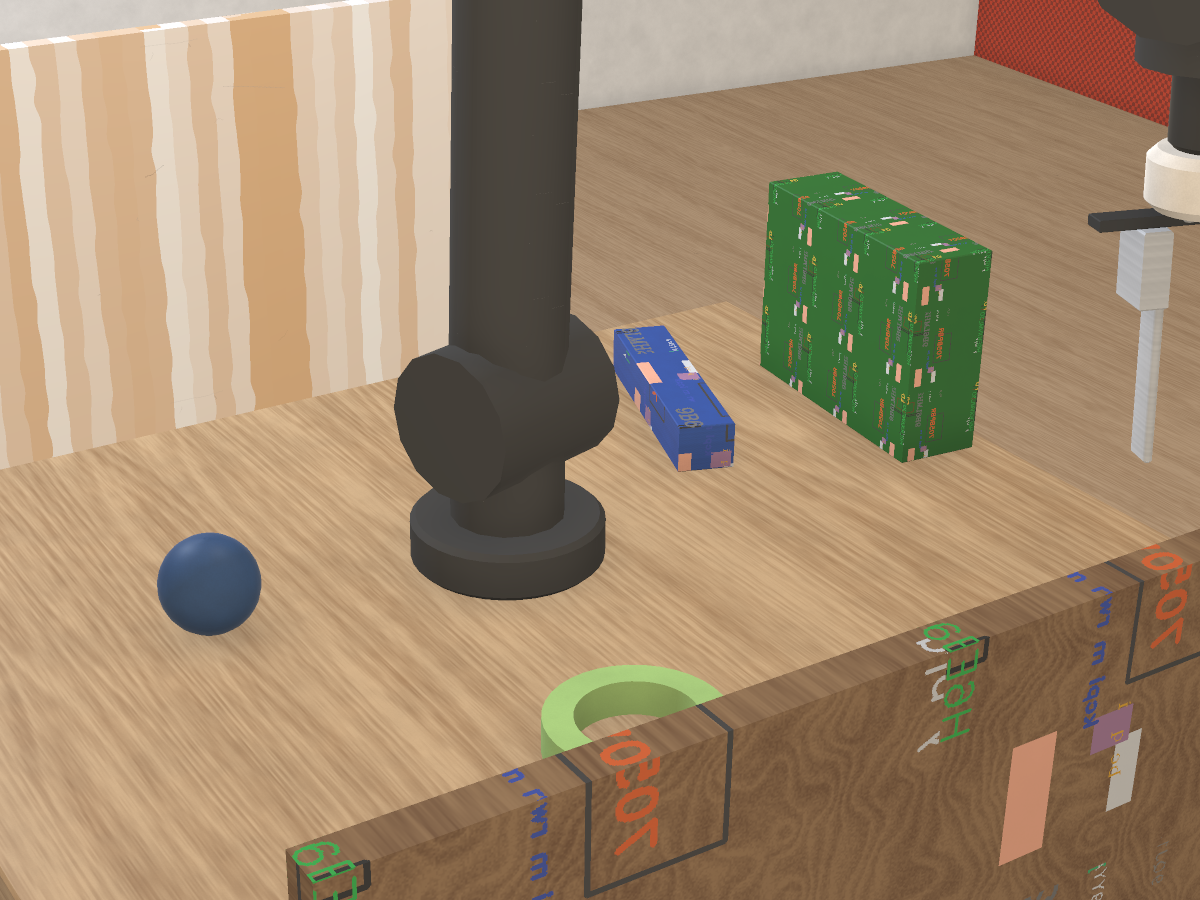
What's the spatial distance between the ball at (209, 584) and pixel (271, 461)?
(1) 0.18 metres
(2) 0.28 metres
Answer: (2)
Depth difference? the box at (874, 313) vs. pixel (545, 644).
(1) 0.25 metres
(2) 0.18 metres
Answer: (1)
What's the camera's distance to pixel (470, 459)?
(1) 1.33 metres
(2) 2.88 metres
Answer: (1)
